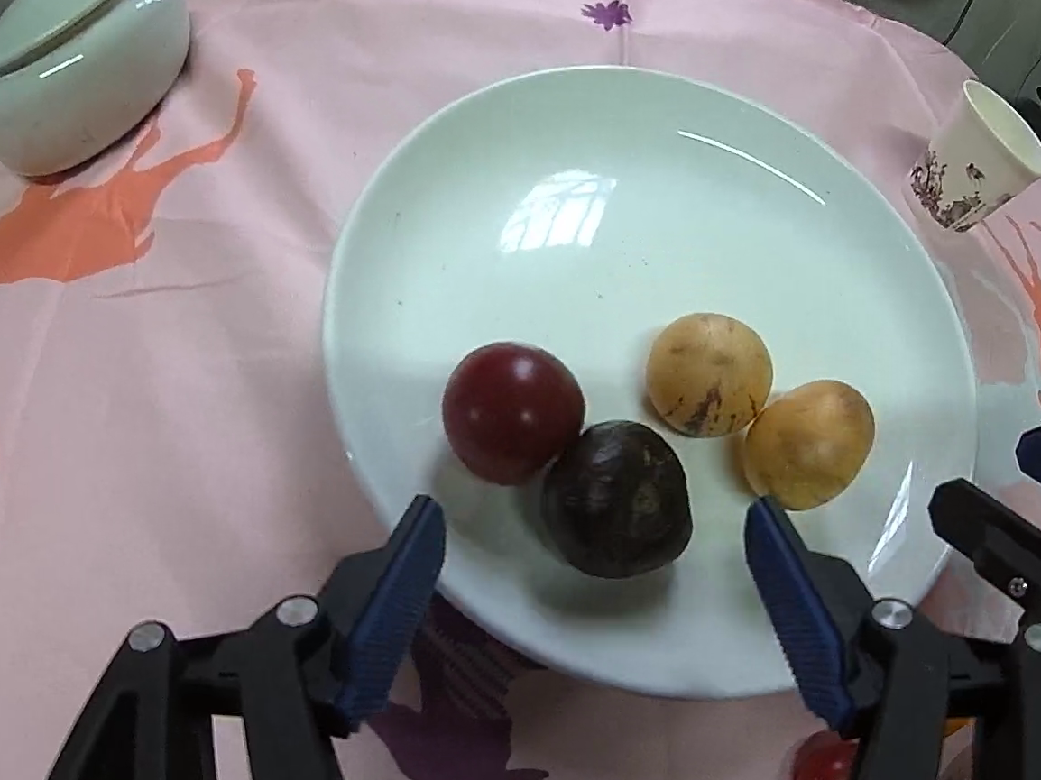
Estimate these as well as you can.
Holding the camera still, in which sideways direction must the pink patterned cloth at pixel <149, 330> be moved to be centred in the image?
Right
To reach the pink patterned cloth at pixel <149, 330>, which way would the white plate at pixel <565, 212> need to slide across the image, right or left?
Left
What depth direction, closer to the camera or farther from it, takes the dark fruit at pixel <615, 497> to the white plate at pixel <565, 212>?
Farther
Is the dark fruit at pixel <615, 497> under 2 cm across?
No
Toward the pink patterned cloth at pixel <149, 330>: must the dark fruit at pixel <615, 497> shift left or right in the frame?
Left
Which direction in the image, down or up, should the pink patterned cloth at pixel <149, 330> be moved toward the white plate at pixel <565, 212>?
Up
